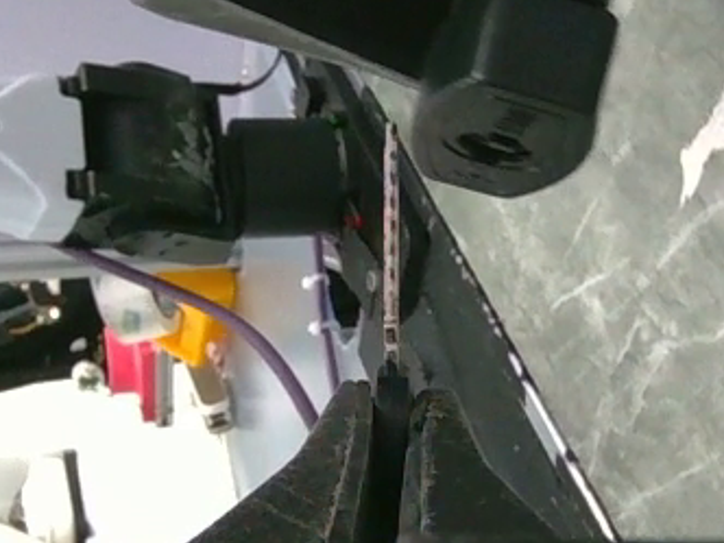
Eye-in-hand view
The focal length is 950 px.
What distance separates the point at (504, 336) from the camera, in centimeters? 35.8 centimeters.
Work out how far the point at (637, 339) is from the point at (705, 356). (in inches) 1.2 inches.
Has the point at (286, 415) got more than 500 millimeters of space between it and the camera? Yes.
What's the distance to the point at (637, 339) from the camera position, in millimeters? 272 millimeters.
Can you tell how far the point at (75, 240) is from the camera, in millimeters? 459 millimeters.
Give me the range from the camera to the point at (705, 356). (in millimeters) 242 millimeters.
